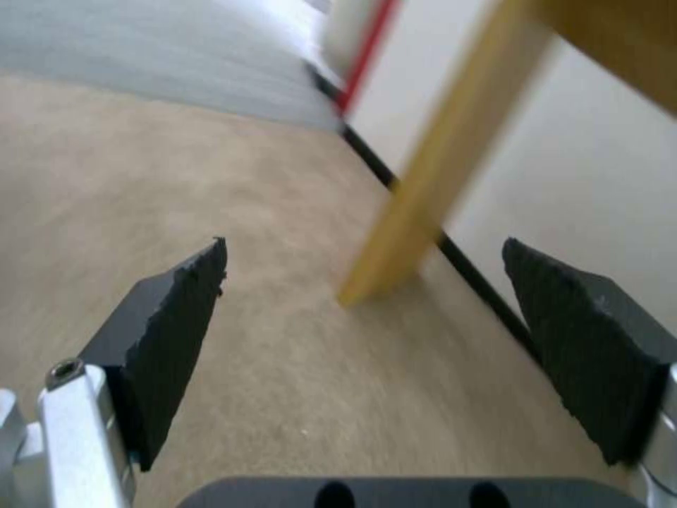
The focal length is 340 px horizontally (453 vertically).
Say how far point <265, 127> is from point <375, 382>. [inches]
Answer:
28.8 inches
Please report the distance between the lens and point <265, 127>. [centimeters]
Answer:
I'd say 109.0 centimeters.
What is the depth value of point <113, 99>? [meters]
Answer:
0.740 meters.
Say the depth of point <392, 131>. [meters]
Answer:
Somewhere near 1.328 meters.
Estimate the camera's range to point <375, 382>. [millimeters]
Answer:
That's 631 millimeters.
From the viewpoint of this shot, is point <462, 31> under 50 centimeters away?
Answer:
No
